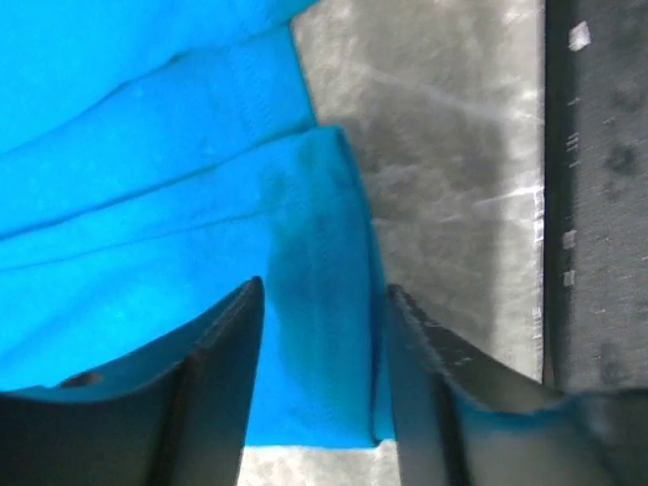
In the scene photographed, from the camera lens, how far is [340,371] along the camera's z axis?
155 mm

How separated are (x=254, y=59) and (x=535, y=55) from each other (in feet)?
0.255

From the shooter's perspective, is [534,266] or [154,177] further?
[154,177]

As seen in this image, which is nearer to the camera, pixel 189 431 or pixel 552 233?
pixel 189 431

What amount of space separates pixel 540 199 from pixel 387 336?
0.060 m

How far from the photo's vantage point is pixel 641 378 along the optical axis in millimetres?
134

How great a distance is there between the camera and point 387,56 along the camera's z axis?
13.4 centimetres

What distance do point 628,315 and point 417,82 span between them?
0.087 meters

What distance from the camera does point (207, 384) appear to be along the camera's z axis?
0.093m

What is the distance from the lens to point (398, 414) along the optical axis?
0.118 m

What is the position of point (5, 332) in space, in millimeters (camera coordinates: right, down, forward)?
(-134, 38, 209)

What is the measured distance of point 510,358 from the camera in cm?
14.6

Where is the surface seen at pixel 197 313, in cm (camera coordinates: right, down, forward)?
(-4.4, 2.5, 17.2)

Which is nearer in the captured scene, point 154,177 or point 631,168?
point 631,168

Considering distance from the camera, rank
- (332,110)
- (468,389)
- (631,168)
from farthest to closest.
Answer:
(332,110), (631,168), (468,389)

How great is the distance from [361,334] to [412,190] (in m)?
0.047

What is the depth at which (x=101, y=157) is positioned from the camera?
16.7 centimetres

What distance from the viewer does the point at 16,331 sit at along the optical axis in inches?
8.12

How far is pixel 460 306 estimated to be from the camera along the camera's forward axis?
14.7 cm

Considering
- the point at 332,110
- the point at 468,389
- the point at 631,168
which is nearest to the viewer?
the point at 468,389

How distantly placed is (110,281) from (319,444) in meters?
0.095

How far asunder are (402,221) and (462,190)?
2.0cm

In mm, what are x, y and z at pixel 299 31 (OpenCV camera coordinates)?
(-7, -61, 140)
